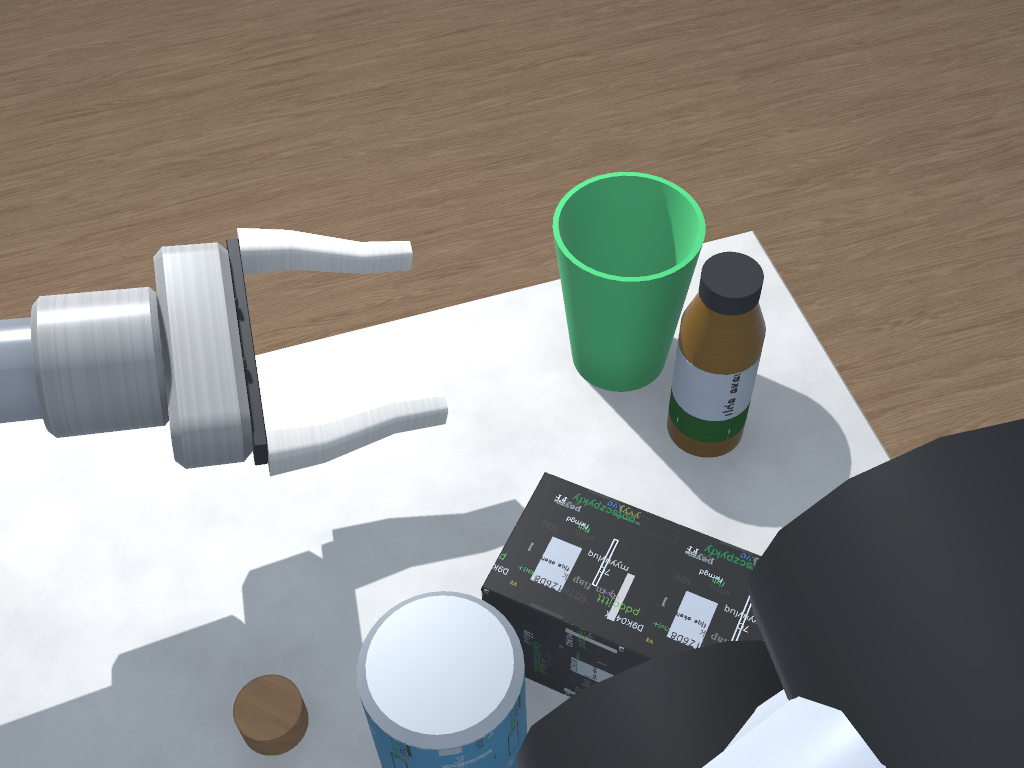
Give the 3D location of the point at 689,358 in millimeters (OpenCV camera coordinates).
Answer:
(90, -13, 614)

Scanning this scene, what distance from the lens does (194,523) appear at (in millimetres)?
654

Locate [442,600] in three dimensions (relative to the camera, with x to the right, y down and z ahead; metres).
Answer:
(-0.028, 0.087, 0.488)

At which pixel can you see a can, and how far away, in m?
(444, 684), 0.466 m

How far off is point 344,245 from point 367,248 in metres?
0.011

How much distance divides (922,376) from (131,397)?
54.91 inches

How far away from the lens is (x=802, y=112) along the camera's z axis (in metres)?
2.047

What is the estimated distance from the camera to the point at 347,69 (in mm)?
2143

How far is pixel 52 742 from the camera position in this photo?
1.910ft

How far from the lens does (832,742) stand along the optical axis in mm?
292

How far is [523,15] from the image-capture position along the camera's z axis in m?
2.225

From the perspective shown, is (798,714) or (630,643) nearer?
(798,714)

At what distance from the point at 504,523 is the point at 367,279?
123.4 cm

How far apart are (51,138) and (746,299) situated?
69.49 inches

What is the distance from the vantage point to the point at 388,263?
603mm

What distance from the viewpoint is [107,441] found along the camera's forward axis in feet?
2.256

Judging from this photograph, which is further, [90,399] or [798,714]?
[90,399]

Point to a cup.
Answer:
(625, 244)

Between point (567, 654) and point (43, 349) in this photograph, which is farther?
point (567, 654)
